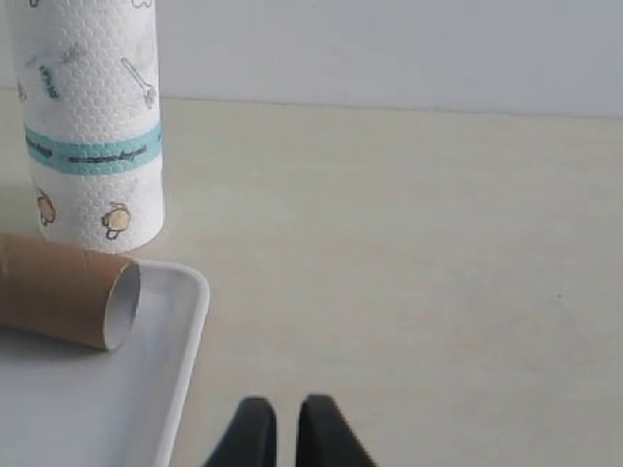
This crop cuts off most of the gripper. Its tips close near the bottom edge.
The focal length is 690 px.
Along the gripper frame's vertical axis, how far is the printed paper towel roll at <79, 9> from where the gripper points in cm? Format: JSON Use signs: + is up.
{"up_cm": 6.8}
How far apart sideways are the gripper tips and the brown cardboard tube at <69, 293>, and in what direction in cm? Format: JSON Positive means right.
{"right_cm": -11.1}
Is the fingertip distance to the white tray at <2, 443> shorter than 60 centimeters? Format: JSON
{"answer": true}
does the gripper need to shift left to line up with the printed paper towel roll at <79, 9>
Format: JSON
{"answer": true}
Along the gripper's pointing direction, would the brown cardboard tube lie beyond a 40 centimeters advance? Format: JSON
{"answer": false}
